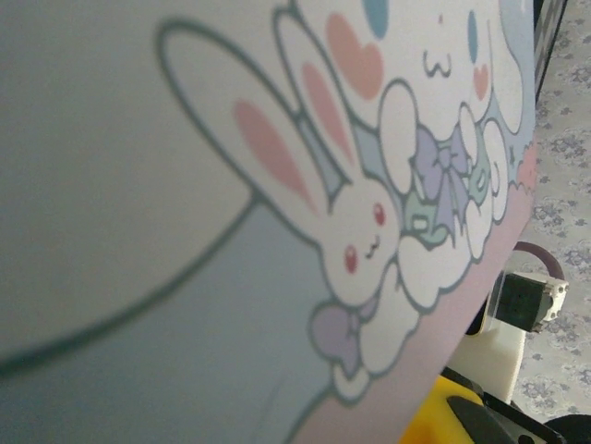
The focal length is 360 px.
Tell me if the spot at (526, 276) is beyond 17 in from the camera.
No.

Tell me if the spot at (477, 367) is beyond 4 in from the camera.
Yes.

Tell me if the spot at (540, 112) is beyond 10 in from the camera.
Yes.

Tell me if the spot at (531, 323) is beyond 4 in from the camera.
Yes.

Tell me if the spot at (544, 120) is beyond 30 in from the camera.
No.

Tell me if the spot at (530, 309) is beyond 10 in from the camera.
No.

